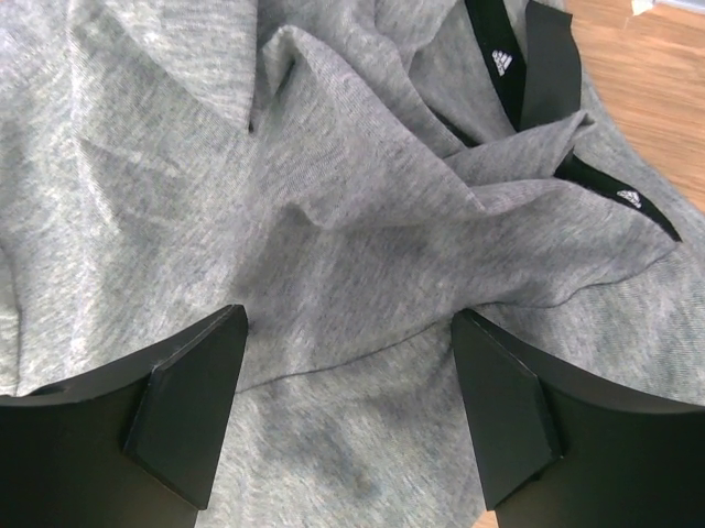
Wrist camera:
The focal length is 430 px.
(1) I need to know: is the spot at (39, 263) nearer the camera than the spot at (553, 102) is? Answer yes or no.
Solution: No.
(2) Depth-wise, the spot at (17, 186) or the spot at (531, 168): which comes first?
Solution: The spot at (531, 168).
(3) What's the range from the camera to the spot at (434, 454)?
Solution: 15.1 cm.
(4) Between the spot at (650, 135) and the spot at (531, 168), what's the distance?
Solution: 4.5 cm.
